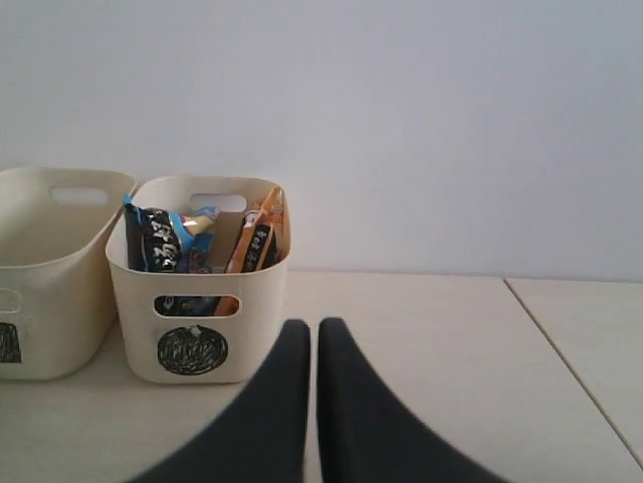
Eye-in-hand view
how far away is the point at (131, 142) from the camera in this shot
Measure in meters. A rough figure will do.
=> About 0.64 m from the camera.
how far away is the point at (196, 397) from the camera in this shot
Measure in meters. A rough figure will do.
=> About 0.50 m from the camera.
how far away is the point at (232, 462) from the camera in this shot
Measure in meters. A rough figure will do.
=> About 0.06 m from the camera.
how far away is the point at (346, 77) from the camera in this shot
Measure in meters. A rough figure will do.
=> About 0.62 m from the camera.
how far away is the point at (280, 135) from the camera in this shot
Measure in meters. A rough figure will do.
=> About 0.65 m from the camera.
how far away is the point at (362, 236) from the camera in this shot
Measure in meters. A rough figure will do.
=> About 0.72 m from the camera.
